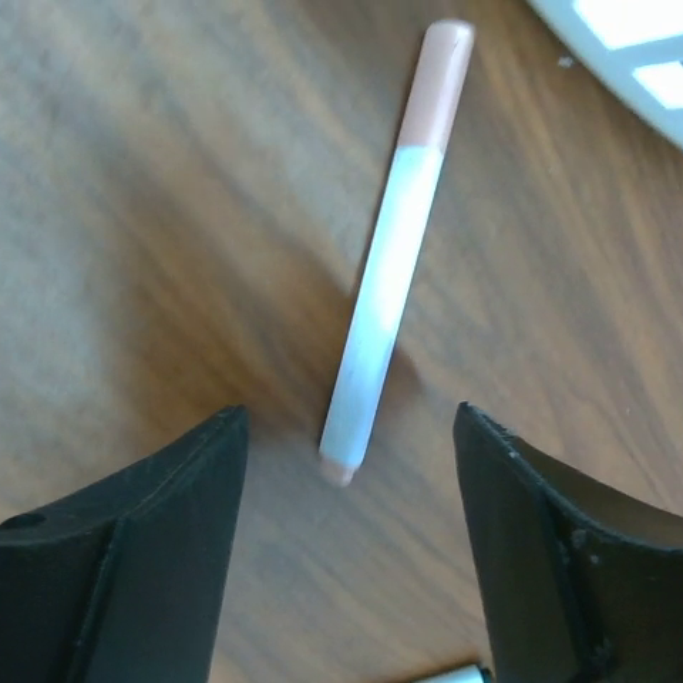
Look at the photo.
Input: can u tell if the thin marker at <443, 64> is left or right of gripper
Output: Right
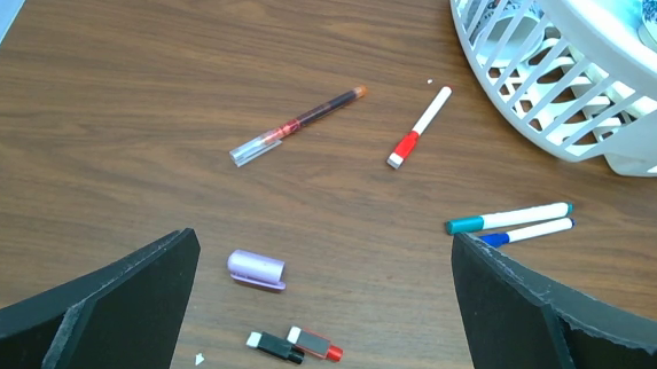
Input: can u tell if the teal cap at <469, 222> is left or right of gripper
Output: Right
